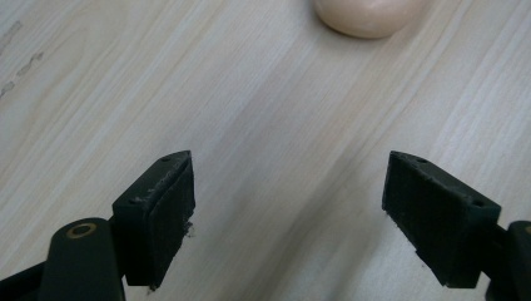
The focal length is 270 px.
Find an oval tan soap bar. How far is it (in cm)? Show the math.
Position in the image: (370, 19)
Opposite edges: (322, 19), (410, 19)
Size in pixels = 410 − 322 = 88 px
Physical size ≈ 4.1 cm
Depth = focal length × physical size / size in pixels = 270 × 4.1 / 88 = 12.6 cm
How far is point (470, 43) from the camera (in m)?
0.14
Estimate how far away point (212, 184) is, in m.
0.14
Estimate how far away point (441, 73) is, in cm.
13.6
